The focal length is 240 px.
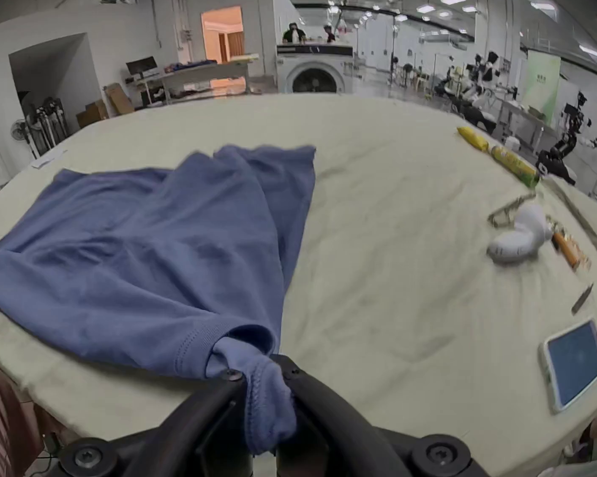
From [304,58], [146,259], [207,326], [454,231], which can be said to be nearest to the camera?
[207,326]

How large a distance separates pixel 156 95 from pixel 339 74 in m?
5.256

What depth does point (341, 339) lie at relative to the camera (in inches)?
6.67

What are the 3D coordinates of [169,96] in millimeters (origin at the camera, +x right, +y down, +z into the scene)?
(-1150, -1360, 1774)

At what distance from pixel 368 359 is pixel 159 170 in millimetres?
398

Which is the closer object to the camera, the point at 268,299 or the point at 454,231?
the point at 268,299

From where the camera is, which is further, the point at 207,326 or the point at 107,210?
the point at 107,210

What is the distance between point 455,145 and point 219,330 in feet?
2.209

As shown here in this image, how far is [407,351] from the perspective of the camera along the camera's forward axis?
0.523 ft

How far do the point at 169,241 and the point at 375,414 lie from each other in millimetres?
232

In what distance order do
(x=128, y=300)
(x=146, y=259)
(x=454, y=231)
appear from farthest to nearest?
(x=454, y=231), (x=146, y=259), (x=128, y=300)

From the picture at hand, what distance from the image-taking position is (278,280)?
0.195 metres

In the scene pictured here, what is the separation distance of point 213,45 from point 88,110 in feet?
12.297

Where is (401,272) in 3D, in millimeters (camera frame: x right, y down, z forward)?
(99, 31, 217)

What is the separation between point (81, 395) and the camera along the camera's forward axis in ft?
0.366

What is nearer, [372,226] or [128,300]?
[128,300]

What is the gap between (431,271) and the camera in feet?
0.716

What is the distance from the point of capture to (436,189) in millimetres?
335

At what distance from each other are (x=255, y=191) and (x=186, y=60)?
23.758 ft

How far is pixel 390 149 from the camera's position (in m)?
0.439

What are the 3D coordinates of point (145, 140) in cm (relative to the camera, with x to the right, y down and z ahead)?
(-40.7, -27.9, 53.3)

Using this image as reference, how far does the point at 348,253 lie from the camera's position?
9.28 inches

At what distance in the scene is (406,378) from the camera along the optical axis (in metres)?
0.144
